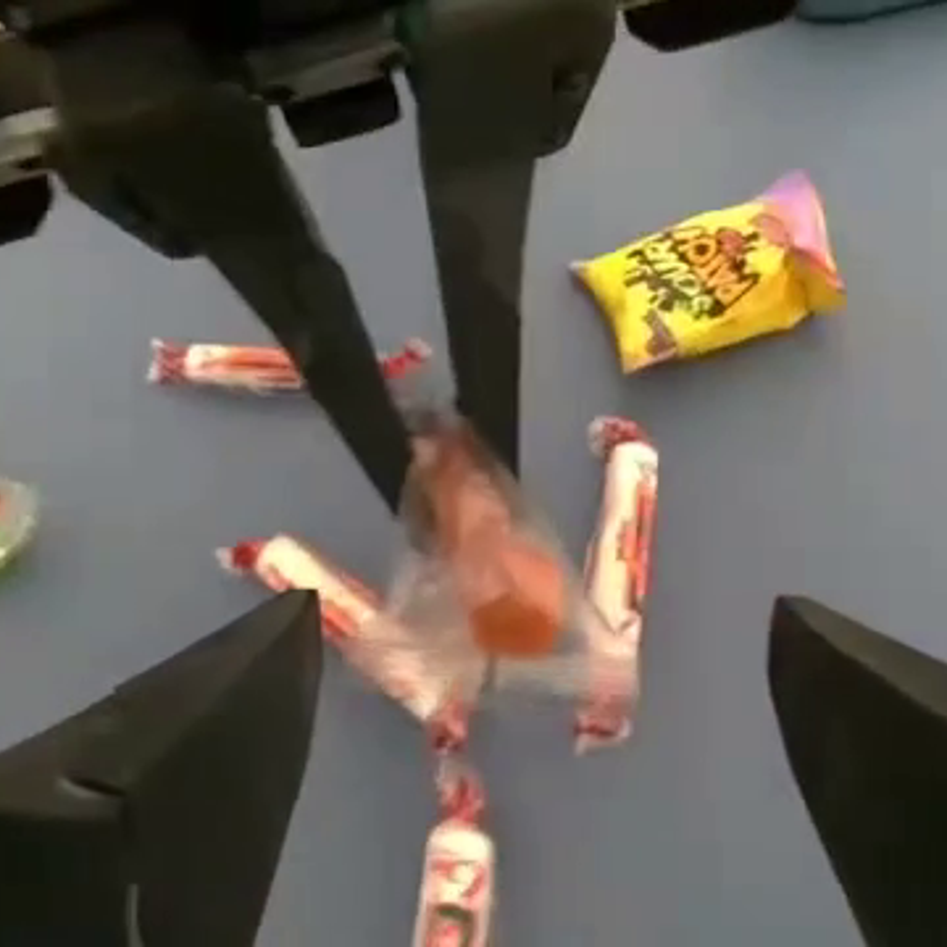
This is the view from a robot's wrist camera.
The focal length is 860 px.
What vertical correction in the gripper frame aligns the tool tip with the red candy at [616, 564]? Down 3.1 cm
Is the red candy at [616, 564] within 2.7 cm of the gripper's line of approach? Nope
